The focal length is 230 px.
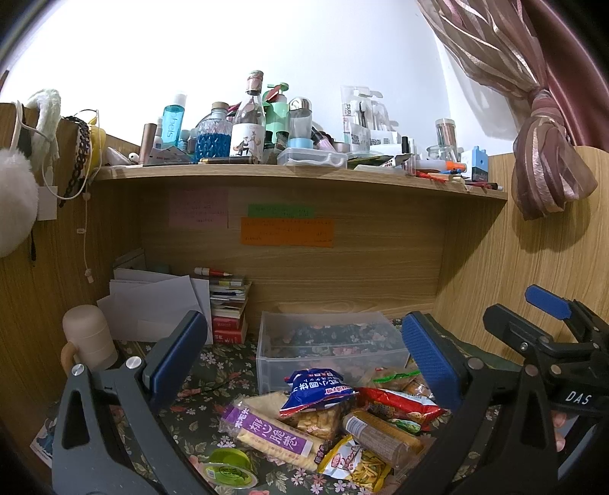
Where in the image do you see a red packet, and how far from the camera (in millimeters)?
[400,406], 208 millimeters

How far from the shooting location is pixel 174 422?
0.659 feet

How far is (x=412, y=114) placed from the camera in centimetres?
51.2

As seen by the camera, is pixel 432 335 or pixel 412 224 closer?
pixel 432 335

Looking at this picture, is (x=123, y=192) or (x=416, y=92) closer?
(x=123, y=192)

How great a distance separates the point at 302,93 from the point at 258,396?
24.02 inches

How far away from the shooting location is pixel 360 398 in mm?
243

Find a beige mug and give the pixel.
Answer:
(90,341)

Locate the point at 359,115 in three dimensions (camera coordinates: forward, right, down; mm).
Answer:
(440, 117, -282)

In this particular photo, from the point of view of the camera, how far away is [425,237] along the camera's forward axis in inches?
21.82

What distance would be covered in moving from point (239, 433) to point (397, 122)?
68.7cm

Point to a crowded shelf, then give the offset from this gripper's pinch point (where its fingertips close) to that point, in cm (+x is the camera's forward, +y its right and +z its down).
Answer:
(297, 173), offset (15.6, -0.9, -12.6)

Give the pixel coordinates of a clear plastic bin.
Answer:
[331,345]

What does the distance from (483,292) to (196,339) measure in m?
0.55

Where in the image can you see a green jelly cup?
[228, 467]

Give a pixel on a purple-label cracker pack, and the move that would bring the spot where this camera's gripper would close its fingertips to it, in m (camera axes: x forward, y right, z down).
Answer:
[272, 432], offset (0.060, -0.034, 0.166)

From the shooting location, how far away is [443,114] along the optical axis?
0.52m

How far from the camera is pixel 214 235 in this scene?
1.632 feet

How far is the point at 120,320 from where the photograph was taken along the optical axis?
1.043 ft

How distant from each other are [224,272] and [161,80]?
0.55 m

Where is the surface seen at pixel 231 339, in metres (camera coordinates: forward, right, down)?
(0.431, -0.148, 0.188)

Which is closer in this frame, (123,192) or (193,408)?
(193,408)

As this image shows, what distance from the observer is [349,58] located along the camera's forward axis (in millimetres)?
467
